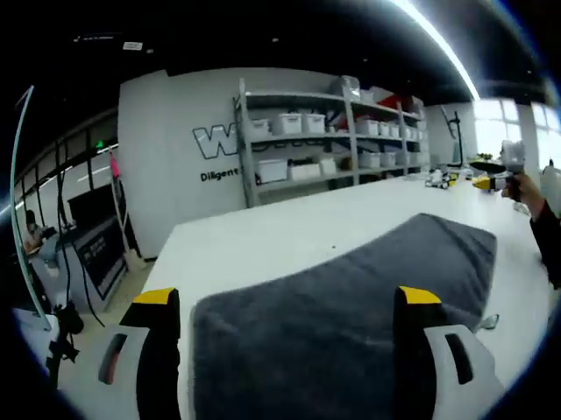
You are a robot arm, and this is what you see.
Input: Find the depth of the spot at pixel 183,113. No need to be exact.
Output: Roughly 205 cm.
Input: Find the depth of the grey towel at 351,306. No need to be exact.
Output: Roughly 24 cm.
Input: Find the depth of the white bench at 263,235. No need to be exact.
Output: Roughly 58 cm.
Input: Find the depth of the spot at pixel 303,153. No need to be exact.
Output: Roughly 287 cm.
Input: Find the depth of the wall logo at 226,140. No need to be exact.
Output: Roughly 238 cm.
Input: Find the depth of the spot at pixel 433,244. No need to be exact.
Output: Roughly 34 cm.
